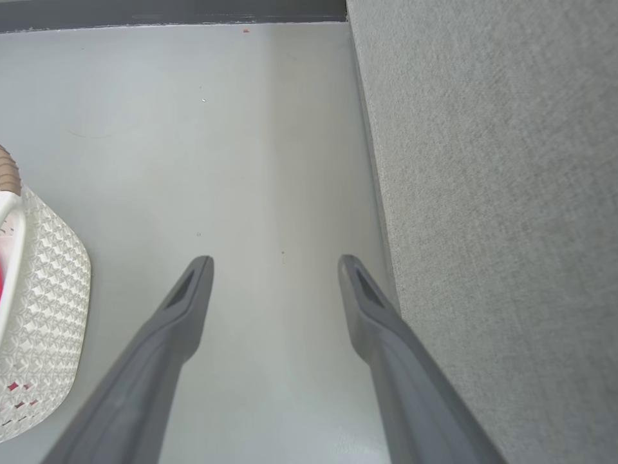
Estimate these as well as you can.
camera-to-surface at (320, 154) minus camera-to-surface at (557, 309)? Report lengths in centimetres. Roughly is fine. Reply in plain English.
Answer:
It's 30 cm deeper.
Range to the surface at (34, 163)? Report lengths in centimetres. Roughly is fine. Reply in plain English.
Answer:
I'd estimate 36 cm.
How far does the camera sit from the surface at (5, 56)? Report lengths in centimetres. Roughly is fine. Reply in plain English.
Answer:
I'd estimate 43 cm.
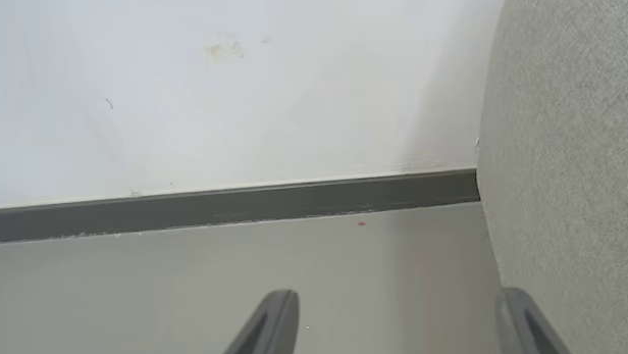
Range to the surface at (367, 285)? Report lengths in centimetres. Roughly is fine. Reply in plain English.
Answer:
I'd estimate 52 cm.
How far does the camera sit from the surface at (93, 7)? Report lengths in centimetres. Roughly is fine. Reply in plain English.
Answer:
I'd estimate 49 cm.
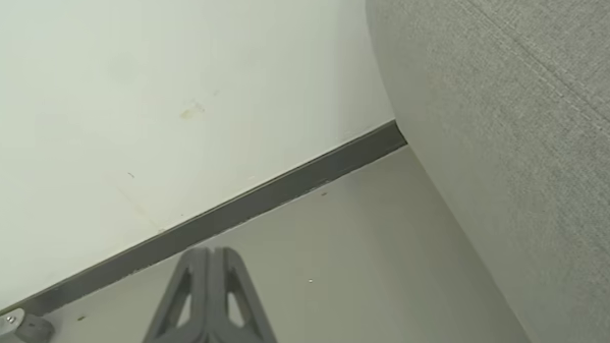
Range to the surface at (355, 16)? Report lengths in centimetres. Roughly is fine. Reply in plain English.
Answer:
I'd estimate 61 cm.
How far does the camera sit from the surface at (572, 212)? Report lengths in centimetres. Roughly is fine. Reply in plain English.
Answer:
I'd estimate 23 cm.
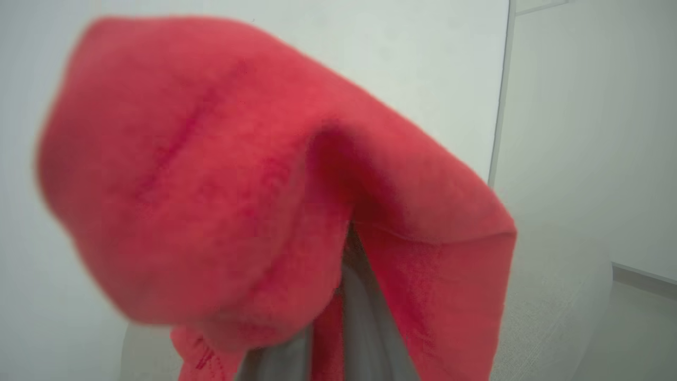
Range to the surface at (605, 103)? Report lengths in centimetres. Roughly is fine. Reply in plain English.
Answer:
I'd estimate 70 cm.
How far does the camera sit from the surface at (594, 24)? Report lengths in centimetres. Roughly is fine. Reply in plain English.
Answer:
I'd estimate 67 cm.
